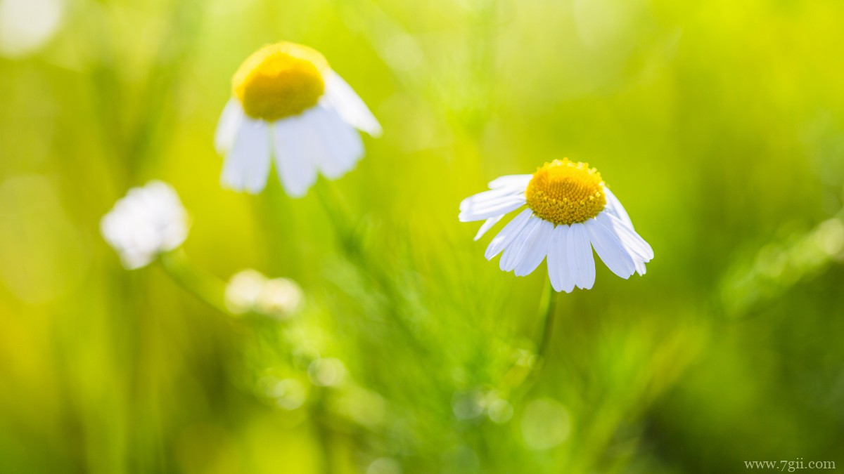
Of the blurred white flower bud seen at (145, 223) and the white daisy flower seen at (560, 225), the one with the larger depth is the blurred white flower bud.
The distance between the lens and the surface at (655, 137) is 14 cm.
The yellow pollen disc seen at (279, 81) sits 9 cm from the camera.
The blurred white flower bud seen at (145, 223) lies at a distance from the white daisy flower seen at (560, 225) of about 5 cm.
